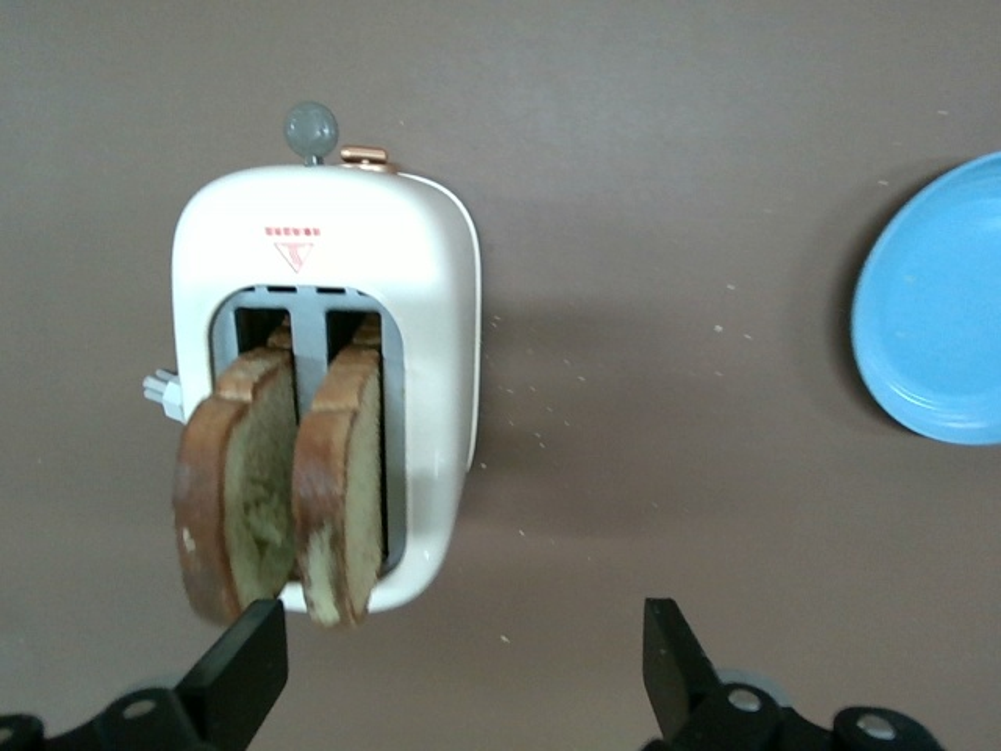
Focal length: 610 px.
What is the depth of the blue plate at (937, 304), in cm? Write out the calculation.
Actual span ~ 17.3 cm
Edge pixels: (925, 188), (925, 435)
Span in pixels = 435 - 188 = 247 px
Depth = focal length * actual span / span in pixels = 610 * 17.3 / 247 = 42.7 cm
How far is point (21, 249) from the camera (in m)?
0.419
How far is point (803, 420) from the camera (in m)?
0.448
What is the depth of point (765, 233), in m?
0.412
